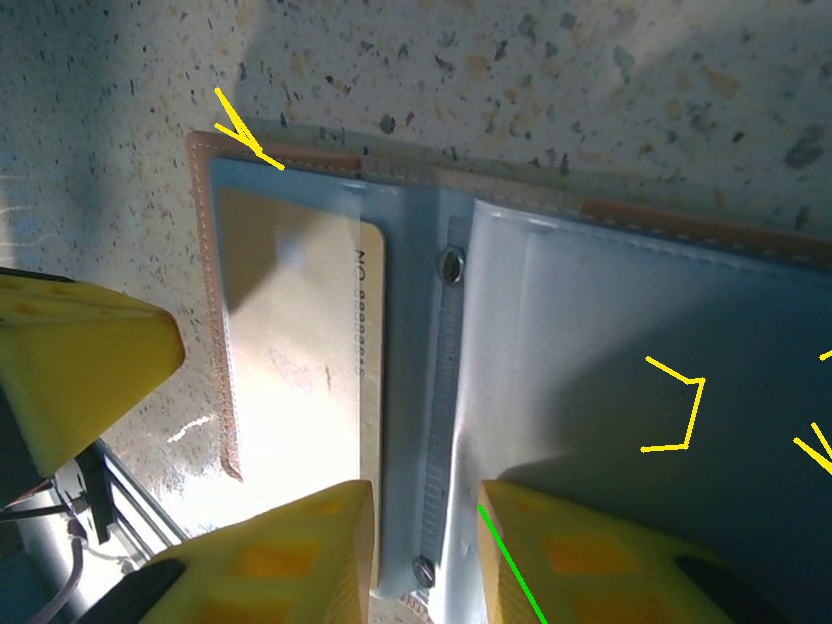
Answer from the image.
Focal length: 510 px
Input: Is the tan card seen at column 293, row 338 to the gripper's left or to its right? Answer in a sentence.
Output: For alignment with the tan card seen at column 293, row 338, the direction of travel is left.
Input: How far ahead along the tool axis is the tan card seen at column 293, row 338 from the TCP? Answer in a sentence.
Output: The forward offset of the tan card seen at column 293, row 338 from the gripper's fingertips along the approach axis is 2.9 cm.
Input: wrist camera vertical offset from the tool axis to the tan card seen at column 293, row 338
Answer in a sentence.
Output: In the gripper frame, the vertical correction needed to align with the tan card seen at column 293, row 338 is 1.9 cm up.
